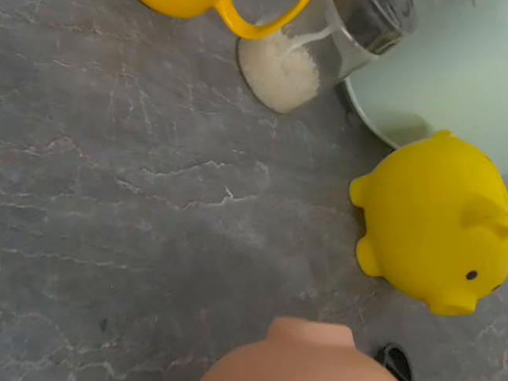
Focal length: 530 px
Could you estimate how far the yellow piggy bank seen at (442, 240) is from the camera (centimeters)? About 34.1 cm.
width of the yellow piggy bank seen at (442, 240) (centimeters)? 11.0 cm or so.
